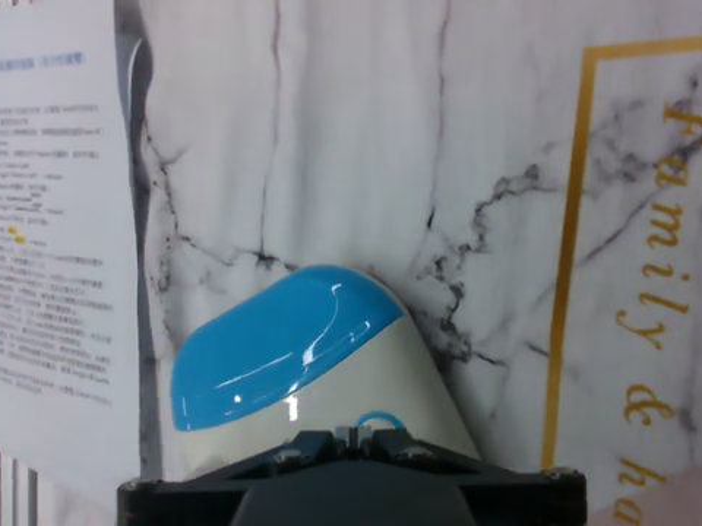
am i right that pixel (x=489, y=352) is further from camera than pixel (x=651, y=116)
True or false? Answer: True
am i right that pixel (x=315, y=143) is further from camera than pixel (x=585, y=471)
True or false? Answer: True
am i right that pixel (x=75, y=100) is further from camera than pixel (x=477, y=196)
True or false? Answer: True
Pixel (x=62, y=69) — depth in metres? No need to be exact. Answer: Its depth is about 0.40 m.
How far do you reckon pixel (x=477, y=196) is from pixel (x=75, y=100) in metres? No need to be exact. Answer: It's about 0.26 m.
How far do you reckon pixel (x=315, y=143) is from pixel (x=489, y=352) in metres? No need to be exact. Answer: Approximately 0.13 m.
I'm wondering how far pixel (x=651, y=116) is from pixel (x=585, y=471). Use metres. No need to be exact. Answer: About 0.15 m apart.
